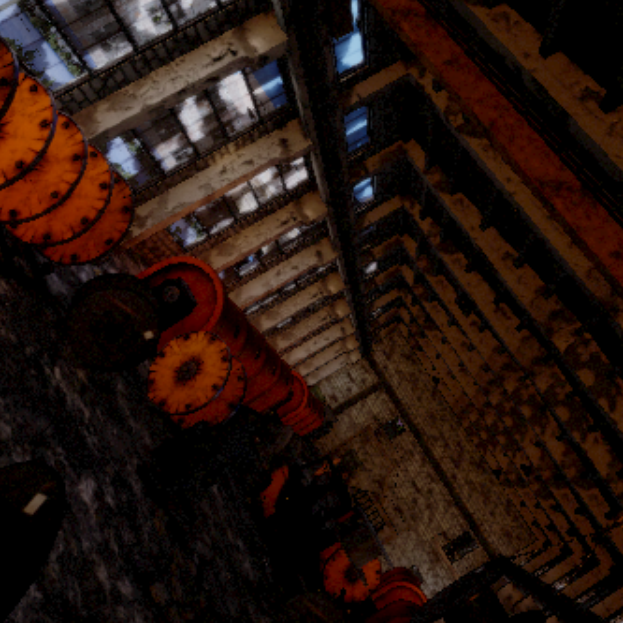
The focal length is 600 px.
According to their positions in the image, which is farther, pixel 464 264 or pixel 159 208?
pixel 464 264

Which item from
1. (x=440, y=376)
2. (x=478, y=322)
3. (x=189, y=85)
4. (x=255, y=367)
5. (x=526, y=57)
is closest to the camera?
(x=526, y=57)

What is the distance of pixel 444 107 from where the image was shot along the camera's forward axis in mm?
16645

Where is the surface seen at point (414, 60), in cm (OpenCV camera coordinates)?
(308, -754, 1719)

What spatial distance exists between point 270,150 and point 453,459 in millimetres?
33484

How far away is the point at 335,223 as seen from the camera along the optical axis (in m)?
22.8

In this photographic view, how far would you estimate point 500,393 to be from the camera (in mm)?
32040

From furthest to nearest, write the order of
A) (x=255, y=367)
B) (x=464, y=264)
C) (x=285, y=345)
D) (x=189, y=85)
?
1. (x=285, y=345)
2. (x=464, y=264)
3. (x=255, y=367)
4. (x=189, y=85)

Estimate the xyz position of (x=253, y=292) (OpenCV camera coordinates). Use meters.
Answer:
(-2.49, -0.90, 25.61)

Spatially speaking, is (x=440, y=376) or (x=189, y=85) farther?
(x=440, y=376)

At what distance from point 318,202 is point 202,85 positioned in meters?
9.00

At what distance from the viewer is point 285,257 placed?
25497mm

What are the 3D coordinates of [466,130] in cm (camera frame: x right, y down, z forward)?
(436, -514, 1638)

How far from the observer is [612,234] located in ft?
31.4

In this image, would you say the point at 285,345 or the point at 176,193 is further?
the point at 285,345

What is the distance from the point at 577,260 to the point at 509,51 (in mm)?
5756

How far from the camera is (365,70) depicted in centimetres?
1682

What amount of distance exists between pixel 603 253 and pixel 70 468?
8.46 meters

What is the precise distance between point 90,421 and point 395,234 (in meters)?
22.8

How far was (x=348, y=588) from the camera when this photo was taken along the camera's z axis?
67.3ft

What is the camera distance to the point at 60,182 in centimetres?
857

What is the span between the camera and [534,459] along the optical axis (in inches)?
1222

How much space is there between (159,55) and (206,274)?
5.61 meters
